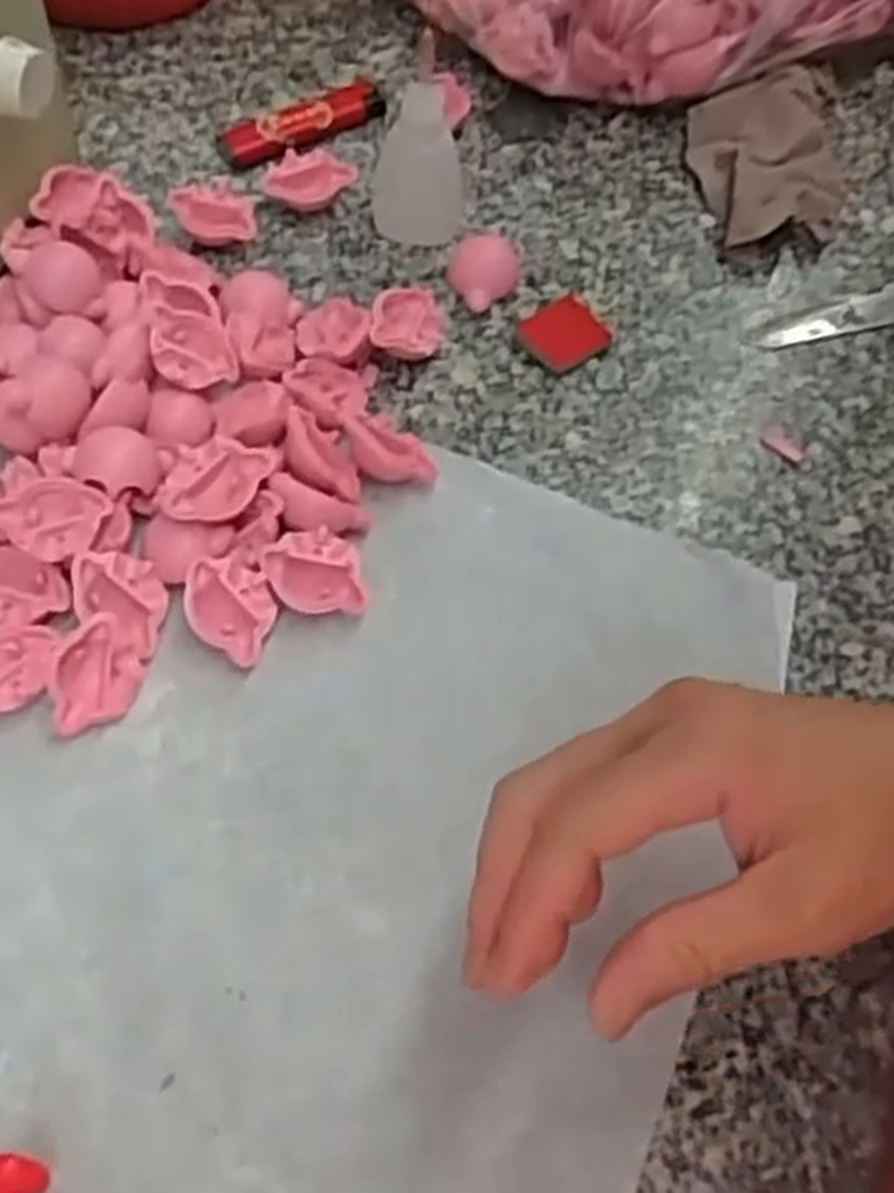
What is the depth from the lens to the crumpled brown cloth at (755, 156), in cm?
51.7
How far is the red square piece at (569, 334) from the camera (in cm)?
46.6
